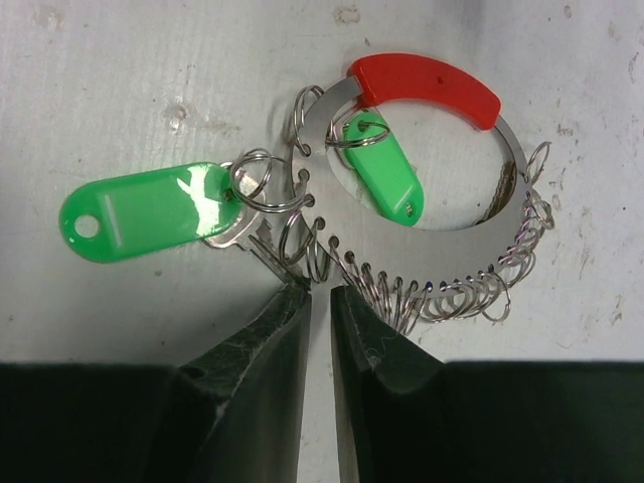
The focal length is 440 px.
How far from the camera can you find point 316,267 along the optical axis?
157 millimetres

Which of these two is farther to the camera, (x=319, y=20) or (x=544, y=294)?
(x=544, y=294)

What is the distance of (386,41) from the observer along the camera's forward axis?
0.165 metres

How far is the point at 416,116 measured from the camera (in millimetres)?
176

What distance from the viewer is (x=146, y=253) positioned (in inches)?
4.91

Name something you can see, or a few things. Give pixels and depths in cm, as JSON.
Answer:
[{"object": "green-headed key", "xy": [150, 209], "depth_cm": 12.4}]

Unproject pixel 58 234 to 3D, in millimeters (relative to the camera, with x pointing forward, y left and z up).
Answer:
(114, 69, 2)

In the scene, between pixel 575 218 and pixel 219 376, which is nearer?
pixel 219 376

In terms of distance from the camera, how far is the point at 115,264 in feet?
0.401

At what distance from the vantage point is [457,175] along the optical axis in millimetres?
191

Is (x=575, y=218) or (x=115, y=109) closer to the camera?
(x=115, y=109)

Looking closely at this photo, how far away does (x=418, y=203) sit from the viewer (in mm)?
174

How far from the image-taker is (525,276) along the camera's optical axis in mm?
223

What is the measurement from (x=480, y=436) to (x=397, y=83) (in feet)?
0.501

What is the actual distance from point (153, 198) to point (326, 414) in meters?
0.100

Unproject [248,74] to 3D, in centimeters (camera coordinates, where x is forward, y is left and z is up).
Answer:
(13.8, 2.3, 5.3)

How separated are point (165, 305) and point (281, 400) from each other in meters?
0.050
